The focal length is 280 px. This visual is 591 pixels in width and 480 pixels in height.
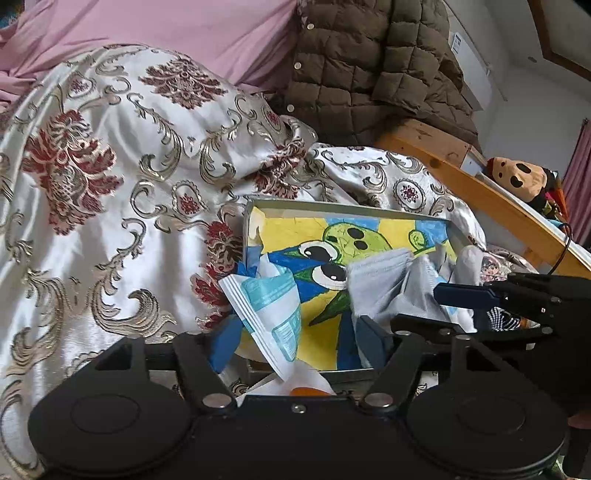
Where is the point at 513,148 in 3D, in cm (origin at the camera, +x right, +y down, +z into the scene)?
(222.6, -109.0, 206.1)

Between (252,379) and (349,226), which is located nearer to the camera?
(252,379)

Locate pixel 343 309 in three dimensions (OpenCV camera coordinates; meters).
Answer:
(0.049, 0.063, 0.300)

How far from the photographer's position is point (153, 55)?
40.9cm

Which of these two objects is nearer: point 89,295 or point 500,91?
point 89,295

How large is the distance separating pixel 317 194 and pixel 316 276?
25.0cm

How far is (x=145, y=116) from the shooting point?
0.33m

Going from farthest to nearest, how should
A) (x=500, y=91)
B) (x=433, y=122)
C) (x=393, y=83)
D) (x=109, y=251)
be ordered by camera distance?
1. (x=500, y=91)
2. (x=433, y=122)
3. (x=393, y=83)
4. (x=109, y=251)

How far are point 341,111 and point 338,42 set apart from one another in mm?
225

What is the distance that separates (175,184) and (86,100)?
217 mm

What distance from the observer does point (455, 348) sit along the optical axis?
8.0cm

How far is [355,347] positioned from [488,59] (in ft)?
8.82

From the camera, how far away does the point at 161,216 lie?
326 mm

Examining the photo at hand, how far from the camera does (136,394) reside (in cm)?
5.4

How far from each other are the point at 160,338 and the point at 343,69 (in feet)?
2.53

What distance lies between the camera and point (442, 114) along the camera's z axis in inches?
25.62

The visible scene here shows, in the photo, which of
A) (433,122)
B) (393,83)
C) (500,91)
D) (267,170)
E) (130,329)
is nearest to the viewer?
(130,329)

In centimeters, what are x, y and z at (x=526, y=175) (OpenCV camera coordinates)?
(60.5, -20.8, 52.7)

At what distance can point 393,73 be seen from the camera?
1.884ft

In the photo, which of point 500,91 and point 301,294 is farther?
point 500,91

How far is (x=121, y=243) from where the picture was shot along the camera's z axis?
26.4 centimetres

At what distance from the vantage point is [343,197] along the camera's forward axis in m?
0.52

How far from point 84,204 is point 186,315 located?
204 millimetres
